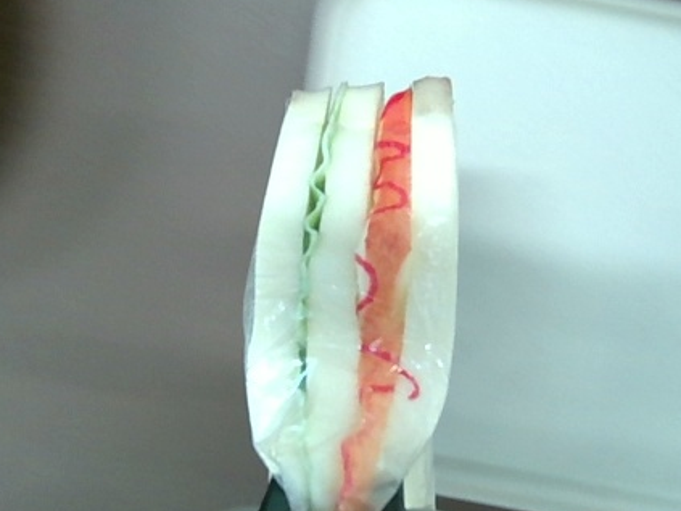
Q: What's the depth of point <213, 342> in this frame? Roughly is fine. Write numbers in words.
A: Thirty-four centimetres
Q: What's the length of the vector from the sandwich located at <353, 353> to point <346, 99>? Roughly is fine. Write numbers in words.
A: Six centimetres
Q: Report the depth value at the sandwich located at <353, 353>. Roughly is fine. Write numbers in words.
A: Twelve centimetres
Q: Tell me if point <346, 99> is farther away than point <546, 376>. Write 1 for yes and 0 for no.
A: 0
